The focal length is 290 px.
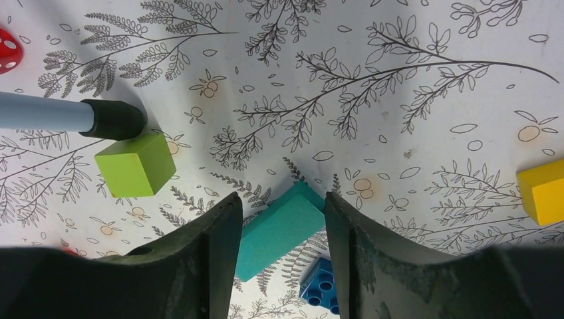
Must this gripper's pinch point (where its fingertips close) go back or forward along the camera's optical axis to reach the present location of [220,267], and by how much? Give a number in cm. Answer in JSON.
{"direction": "back", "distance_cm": 5.1}

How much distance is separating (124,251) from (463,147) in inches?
8.75

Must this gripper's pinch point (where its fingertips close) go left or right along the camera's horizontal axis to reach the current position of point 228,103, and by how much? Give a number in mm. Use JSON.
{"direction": "left", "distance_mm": 27}

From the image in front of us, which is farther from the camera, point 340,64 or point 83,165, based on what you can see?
point 83,165

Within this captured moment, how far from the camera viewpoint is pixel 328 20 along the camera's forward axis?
0.396 ft

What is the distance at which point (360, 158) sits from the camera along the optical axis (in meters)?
0.147

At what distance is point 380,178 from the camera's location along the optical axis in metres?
0.151

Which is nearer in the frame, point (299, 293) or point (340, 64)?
point (340, 64)

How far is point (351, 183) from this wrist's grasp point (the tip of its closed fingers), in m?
0.038

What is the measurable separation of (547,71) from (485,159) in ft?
0.143

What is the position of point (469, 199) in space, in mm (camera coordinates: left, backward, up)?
(-97, -150, -19)

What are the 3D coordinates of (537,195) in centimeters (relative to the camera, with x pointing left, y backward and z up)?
(-11.7, -13.1, -1.5)

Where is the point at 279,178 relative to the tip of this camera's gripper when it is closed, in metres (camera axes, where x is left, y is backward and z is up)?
(0.002, -0.010, 0.010)

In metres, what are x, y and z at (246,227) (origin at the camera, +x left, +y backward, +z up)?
(0.023, -0.170, -0.038)

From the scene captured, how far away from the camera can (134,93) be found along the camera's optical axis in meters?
0.146

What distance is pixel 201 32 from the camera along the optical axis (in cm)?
12.9

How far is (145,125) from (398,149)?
0.436 feet

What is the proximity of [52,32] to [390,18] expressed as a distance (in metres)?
0.157

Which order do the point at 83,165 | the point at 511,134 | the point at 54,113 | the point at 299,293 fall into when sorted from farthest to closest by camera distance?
the point at 299,293, the point at 83,165, the point at 511,134, the point at 54,113

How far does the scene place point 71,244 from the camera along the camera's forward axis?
8.12 inches

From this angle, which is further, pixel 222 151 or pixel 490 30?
pixel 222 151

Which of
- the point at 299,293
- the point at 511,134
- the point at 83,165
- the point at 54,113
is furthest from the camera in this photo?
the point at 299,293

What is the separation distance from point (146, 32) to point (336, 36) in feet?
0.285

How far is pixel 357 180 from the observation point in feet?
0.504

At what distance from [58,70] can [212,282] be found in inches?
5.47

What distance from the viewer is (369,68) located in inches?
5.01

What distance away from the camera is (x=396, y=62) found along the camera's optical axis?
0.409ft
